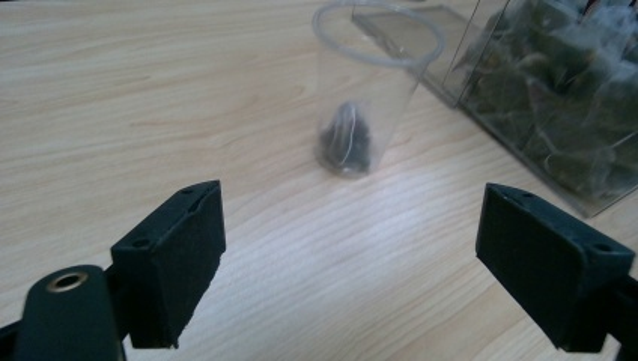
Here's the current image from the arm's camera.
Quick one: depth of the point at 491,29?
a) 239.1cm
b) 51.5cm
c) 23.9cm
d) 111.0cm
c
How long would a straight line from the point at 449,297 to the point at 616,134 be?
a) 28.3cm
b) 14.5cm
b
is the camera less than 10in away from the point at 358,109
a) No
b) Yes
b
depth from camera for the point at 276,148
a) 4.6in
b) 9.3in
b
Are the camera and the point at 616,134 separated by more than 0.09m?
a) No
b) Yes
b
